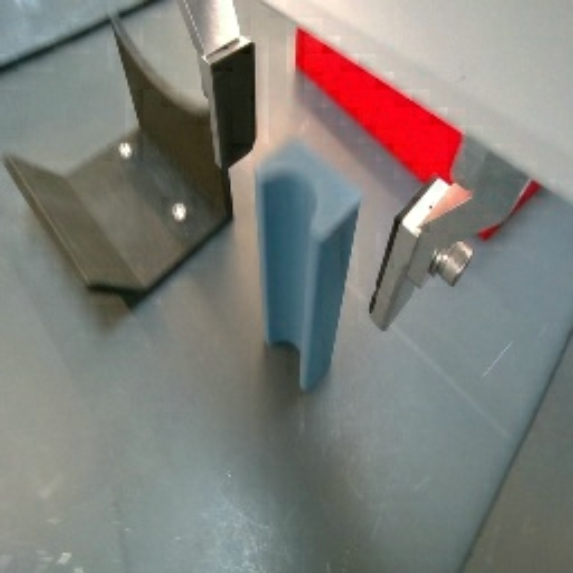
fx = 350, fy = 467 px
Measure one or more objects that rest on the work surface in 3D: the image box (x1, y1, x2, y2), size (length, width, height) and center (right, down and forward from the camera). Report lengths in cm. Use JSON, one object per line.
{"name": "blue plastic block", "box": [257, 141, 360, 389], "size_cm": [3.9, 2.4, 10.0], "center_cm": [0.8, 0.2, 17.4]}

